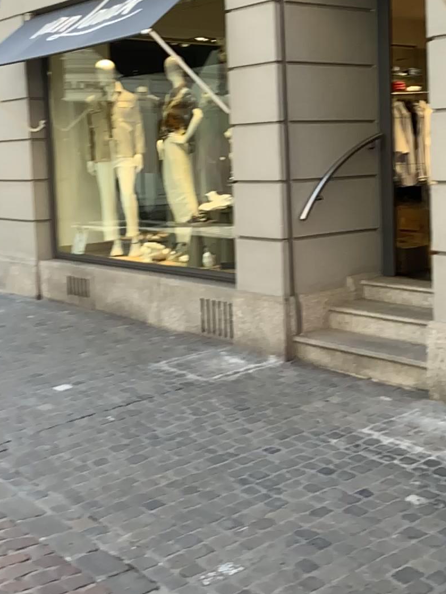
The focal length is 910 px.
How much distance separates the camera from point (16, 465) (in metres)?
4.64

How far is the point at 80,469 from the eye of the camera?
4548mm

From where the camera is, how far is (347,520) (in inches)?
149

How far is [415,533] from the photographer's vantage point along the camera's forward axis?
3.63m

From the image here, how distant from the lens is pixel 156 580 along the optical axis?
3.43m

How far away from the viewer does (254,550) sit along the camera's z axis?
11.9 feet

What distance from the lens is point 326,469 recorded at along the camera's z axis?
4.33 m
